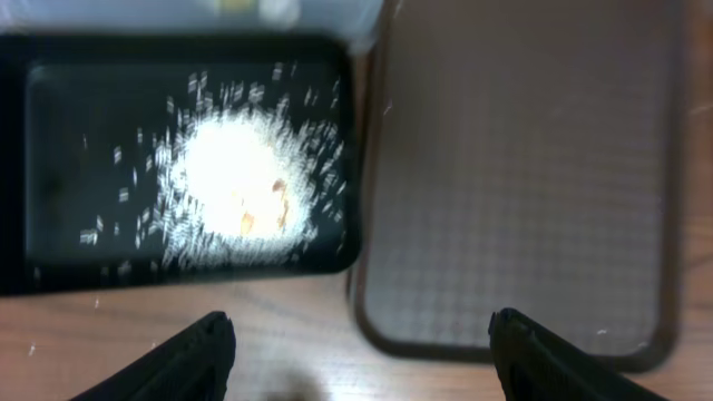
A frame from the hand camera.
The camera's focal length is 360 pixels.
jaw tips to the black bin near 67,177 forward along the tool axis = 19.1 cm
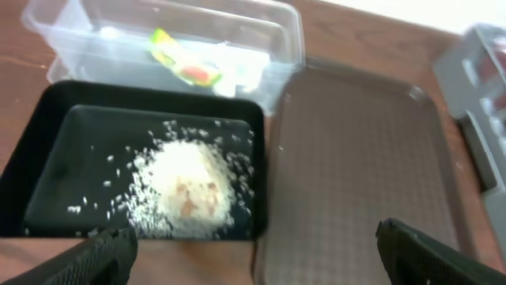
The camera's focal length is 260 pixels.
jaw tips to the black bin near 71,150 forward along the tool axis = 20.5 cm
